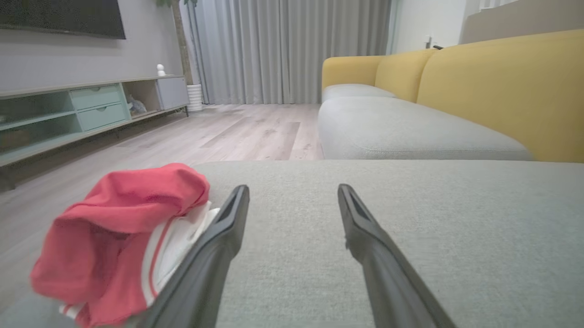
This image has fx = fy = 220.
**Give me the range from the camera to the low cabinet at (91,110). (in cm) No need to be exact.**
~158 cm

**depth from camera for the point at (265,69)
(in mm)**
~3506 mm

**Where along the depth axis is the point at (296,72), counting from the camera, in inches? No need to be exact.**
~137 in

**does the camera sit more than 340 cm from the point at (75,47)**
no

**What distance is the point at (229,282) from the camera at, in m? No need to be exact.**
~0.20 m

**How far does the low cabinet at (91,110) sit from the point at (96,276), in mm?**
~2011 mm

